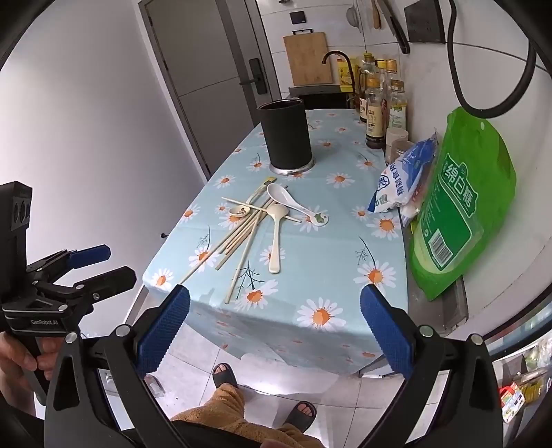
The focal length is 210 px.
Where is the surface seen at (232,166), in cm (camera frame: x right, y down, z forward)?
(-12.2, -18.1, 59.5)

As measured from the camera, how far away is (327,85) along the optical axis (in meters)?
1.091

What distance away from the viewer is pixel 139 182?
1367mm

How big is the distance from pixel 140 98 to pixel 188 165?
82.6cm

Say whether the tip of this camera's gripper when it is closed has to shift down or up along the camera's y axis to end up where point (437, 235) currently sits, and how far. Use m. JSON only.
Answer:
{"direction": "up", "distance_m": 0.028}

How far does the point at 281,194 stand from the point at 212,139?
1552 mm

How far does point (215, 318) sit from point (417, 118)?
0.607m

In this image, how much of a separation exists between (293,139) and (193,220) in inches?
11.42

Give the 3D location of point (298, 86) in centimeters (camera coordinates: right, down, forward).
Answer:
(16.0, -92.8, 115.0)

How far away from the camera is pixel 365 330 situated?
0.229 m

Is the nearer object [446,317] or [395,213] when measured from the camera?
[446,317]

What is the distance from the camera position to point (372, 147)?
517 millimetres

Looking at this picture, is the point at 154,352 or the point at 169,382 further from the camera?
the point at 169,382

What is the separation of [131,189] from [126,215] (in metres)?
0.202

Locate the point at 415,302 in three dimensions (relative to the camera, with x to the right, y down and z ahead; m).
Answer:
(0.195, 0.101, 0.232)

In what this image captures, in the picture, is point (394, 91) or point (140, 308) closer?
point (394, 91)

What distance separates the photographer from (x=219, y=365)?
3.200ft

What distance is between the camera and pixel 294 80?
112.6 centimetres

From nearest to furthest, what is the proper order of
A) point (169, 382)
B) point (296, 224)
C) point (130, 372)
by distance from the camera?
point (130, 372)
point (296, 224)
point (169, 382)

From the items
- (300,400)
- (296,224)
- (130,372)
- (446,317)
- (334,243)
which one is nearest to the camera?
(130,372)

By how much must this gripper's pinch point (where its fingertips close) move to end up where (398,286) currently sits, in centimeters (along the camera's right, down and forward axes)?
(17.6, 4.5, 12.5)

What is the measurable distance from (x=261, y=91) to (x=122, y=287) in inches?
59.92

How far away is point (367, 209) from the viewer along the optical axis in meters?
0.367

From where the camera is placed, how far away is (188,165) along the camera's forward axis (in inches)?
72.90

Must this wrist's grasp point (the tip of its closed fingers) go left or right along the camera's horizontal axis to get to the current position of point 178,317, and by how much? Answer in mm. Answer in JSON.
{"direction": "left", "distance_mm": 51}

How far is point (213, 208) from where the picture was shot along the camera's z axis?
470mm

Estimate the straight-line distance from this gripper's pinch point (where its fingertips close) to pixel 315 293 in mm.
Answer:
172
